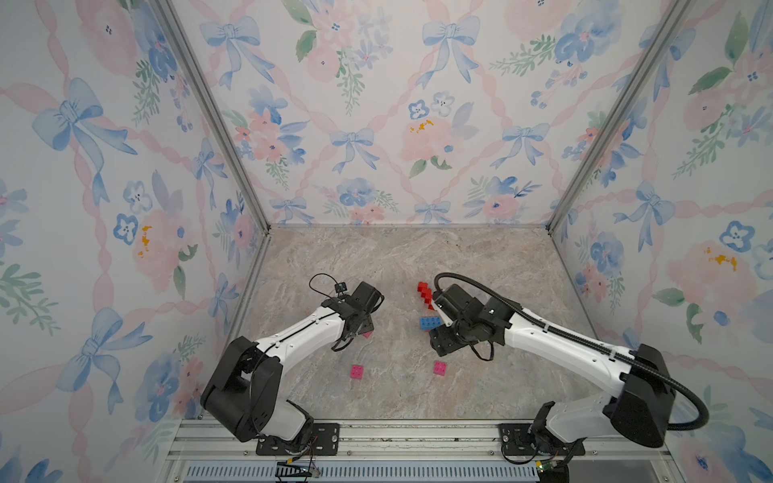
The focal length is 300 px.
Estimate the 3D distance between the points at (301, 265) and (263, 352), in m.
0.674
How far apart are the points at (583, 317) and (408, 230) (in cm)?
68.5
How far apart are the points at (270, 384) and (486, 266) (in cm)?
88.0
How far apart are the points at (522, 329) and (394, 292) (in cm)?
56.1
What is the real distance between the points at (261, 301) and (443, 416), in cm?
67.9
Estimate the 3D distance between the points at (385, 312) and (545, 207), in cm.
77.5
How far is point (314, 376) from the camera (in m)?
0.860
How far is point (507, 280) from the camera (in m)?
1.069
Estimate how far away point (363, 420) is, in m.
0.786
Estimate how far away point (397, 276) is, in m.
1.076
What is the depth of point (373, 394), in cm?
82.8
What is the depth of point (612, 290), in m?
0.936
